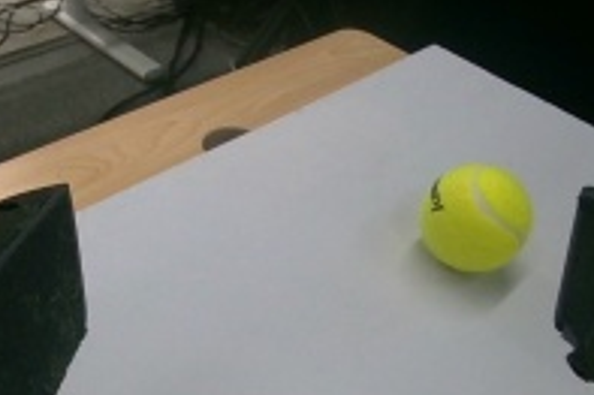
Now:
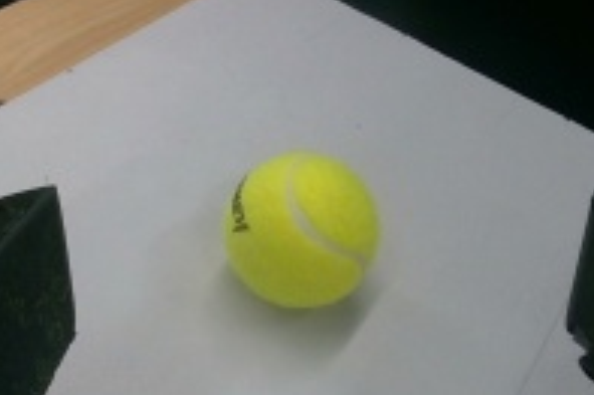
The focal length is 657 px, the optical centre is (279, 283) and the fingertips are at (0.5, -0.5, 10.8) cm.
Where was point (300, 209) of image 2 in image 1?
[481, 195]
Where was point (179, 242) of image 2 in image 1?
[381, 226]
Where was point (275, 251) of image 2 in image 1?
[462, 223]
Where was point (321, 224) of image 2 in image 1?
[495, 207]
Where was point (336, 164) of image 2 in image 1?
[505, 171]
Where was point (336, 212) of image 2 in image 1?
[506, 199]
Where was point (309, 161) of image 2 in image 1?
[487, 167]
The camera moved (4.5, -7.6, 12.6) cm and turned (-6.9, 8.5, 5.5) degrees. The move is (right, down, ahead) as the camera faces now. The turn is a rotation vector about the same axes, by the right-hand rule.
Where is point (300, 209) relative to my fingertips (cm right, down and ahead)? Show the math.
Same point in image 1: (481, 195)
Lens distortion: small
Without the rotation = (481, 195) rotated by (6.9, -8.5, -5.5) degrees = (369, 103)
Disparity in y = 103 - 209 = -106 px
Pixels from centre = 103 - 283 = -180 px
Depth = (focal length * move down - pixels from centre * move ahead) / disparity = (657 * (-7.6) - (-180) * 12.6) / (-106) = (-4993.2 - (-2268)) / (-106) = -2725.2 / (-106) = 25.7 cm
Right of the camera = (x - centre x) * depth / focal length = (300 - 279) * 25.7 / 657 = 0.8 cm
Down from the camera = (y - centre y) * depth / focal length = (209 - 283) * 25.7 / 657 = -2.9 cm
From the fingertips = (right, down, depth) - fingertips = (0.8, -2.9, 25.7) - (0.5, -0.5, 10.8) = (0.3, -2.4, 14.9) cm
Would closing now pinch that exact spot? no
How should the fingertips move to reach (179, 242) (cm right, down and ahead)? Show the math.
Same point in image 1: (381, 226)
Lens distortion: small
Without the rotation = (381, 226) rotated by (6.9, -8.5, -5.5) degrees = (274, 141)
Disparity in y = 141 - 242 = -101 px
Pixels from centre = 141 - 283 = -142 px
Depth = (focal length * move down - pixels from centre * move ahead) / disparity = (657 * (-7.6) - (-142) * 12.6) / (-101) = (-4993.2 - (-1789.2)) / (-101) = -3204 / (-101) = 31.7 cm
Right of the camera = (x - centre x) * depth / focal length = (179 - 279) * 31.7 / 657 = -4.8 cm
Down from the camera = (y - centre y) * depth / focal length = (242 - 283) * 31.7 / 657 = -2.0 cm
From the fingertips = (right, down, depth) - fingertips = (-4.8, -2.0, 31.7) - (0.5, -0.5, 10.8) = (-5.3, -1.5, 20.9) cm
Would closing now pinch that exact spot? no
